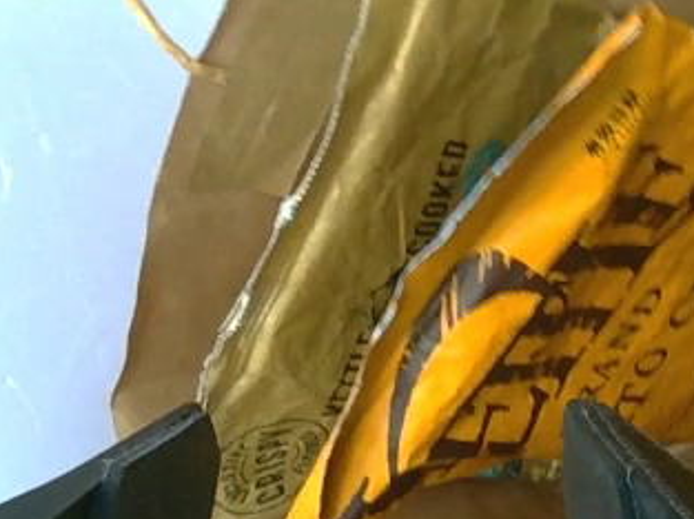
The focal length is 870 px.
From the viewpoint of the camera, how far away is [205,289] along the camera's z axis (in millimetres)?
293

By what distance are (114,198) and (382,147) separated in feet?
0.678

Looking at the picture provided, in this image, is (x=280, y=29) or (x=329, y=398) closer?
(x=280, y=29)

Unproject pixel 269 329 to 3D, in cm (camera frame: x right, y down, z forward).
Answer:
(-2.2, 2.0, 25.3)

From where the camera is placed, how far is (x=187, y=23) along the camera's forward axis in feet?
1.548

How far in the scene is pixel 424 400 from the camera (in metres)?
0.200

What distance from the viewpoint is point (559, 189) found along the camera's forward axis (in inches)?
6.90

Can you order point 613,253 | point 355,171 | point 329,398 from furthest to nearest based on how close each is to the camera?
point 329,398 > point 355,171 > point 613,253

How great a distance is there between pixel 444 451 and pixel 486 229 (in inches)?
2.51

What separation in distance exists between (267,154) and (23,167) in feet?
0.527

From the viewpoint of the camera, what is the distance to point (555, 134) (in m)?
0.173

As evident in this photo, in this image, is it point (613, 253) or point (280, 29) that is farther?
point (280, 29)

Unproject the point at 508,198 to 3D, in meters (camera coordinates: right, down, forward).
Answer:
(0.034, -0.013, 0.182)

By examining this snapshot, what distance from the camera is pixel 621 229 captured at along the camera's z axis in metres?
0.194

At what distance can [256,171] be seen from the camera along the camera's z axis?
273 millimetres

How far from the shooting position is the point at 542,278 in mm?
188

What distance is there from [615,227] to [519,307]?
2.8cm

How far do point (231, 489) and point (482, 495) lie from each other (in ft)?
0.395

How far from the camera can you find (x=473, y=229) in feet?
0.614

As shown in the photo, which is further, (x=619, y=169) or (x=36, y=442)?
(x=36, y=442)

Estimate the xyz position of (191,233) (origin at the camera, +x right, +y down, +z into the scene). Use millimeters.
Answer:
(-48, -8, 283)

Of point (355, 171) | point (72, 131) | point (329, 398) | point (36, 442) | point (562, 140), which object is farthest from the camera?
point (72, 131)

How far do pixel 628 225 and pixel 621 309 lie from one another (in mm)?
33
